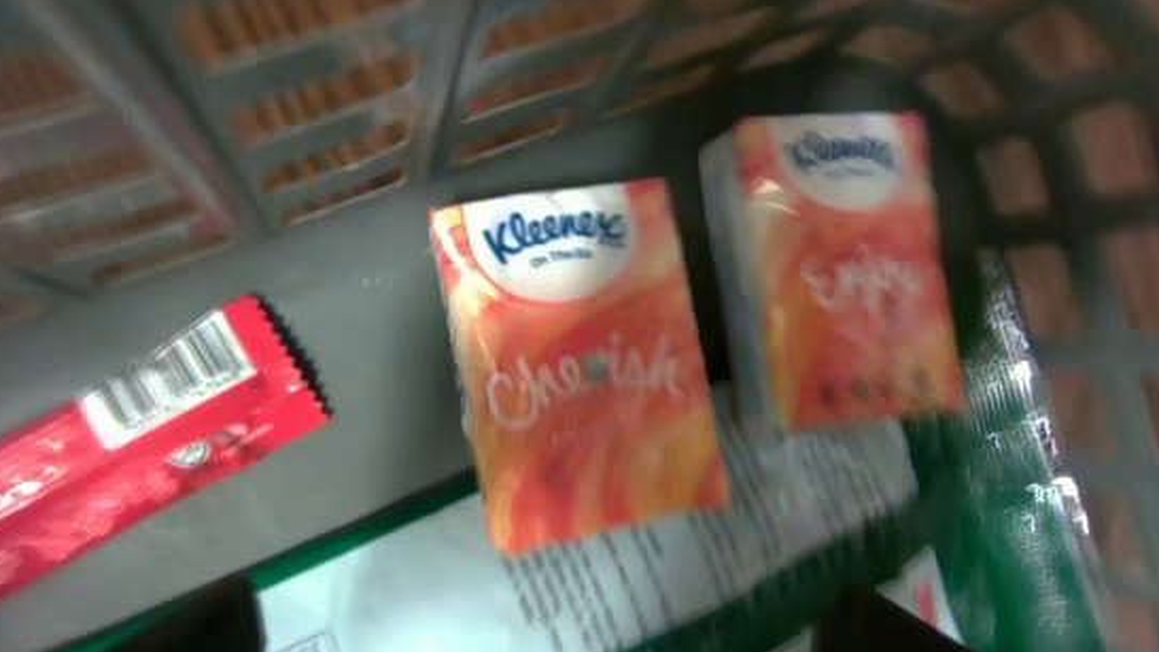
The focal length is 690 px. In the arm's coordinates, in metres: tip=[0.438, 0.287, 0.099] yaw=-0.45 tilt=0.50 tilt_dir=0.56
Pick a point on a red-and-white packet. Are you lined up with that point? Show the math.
Red-and-white packet: at (181, 421)
Spot straight below the gripper: (448, 507)
Gap right in the picture ≈ -0.056 m
Gap up in the picture ≈ 0.022 m
Picture right, in the arm's axes = (cos(yaw), sin(yaw)) = (cos(-0.45), sin(-0.45)) = (0.900, -0.435)
Picture up, in the arm's axes = (-sin(yaw), cos(yaw)) = (0.435, 0.900)
Move = gap right · picture right + gap up · picture up = -0.056 · (0.900, -0.435) + 0.022 · (0.435, 0.900) = (-0.041, 0.044) m
Goal = tip + move = (0.438, 0.287) + (-0.041, 0.044) = (0.397, 0.331) m
Distance to move = √((-0.041)² + 0.044²) = 0.060 m
Lined up (within 0.02 m)? 0.060 ≥ 0.02, so no
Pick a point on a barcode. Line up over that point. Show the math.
Barcode: at (196, 364)
Spot straight below the gripper: (448, 507)
Gap right in the picture ≈ -0.054 m
Gap up in the picture ≈ 0.033 m
Picture right, in the arm's axes = (cos(yaw), sin(yaw)) = (cos(-0.45), sin(-0.45)) = (0.900, -0.435)
Picture up, in the arm's axes = (-sin(yaw), cos(yaw)) = (0.435, 0.900)
Move = gap right · picture right + gap up · picture up = -0.054 · (0.900, -0.435) + 0.033 · (0.435, 0.900) = (-0.034, 0.053) m
Goal = tip + move = (0.438, 0.287) + (-0.034, 0.053) = (0.404, 0.340) m
Distance to move = √((-0.034)² + 0.053²) = 0.063 m
Lined up before the move (within 0.02 m)? 0.063 ≥ 0.02, so no
